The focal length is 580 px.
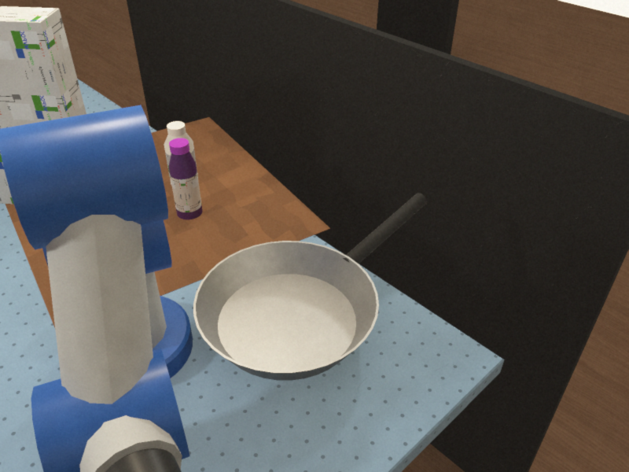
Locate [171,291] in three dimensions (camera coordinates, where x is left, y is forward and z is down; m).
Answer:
(0.204, 0.827, 0.079)

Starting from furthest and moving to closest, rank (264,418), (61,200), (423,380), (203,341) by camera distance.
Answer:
(203,341) → (423,380) → (264,418) → (61,200)

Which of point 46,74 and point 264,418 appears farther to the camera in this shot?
point 46,74

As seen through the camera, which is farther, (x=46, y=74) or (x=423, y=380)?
(x=46, y=74)

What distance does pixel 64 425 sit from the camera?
1.608 ft

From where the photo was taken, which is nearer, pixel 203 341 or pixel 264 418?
pixel 264 418

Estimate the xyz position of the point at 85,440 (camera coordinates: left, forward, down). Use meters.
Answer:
(0.194, 0.490, 0.173)

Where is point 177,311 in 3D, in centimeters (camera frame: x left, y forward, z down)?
(17.7, 74.8, 9.8)

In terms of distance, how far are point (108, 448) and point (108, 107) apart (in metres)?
0.97

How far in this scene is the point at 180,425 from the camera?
51.5 centimetres

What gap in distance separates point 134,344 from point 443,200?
785 millimetres

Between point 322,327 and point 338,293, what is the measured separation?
7.0 cm

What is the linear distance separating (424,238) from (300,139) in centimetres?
40.3

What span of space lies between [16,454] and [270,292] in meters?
0.36

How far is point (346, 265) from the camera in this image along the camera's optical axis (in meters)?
0.82

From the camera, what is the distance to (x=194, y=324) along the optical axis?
0.78 metres

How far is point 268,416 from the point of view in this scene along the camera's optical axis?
2.190 feet

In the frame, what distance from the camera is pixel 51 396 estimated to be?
50.7 cm

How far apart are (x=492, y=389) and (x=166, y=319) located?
0.84m

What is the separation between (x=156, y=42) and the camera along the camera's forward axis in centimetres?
173.4

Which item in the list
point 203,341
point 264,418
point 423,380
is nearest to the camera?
point 264,418

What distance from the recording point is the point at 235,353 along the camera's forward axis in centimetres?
73.5

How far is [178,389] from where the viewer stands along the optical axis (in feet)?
2.28
